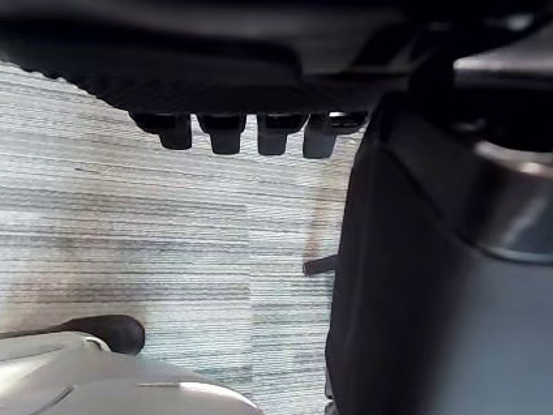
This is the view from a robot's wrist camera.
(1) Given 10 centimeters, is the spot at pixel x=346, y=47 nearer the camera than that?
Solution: Yes.
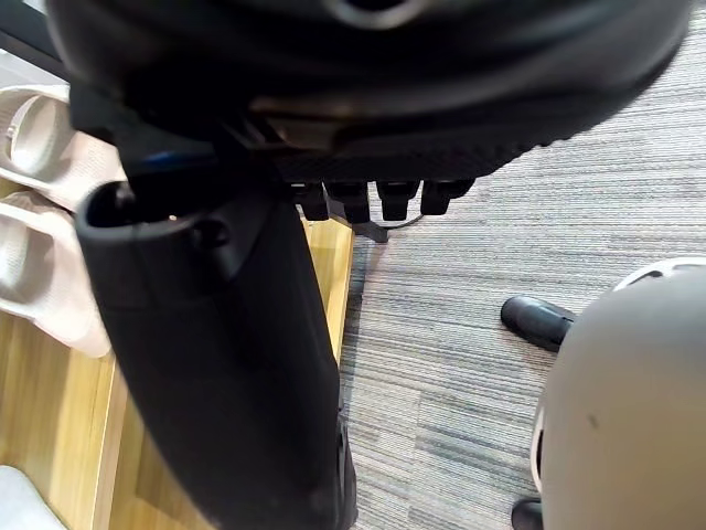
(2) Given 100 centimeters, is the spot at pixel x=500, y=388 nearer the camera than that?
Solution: Yes.
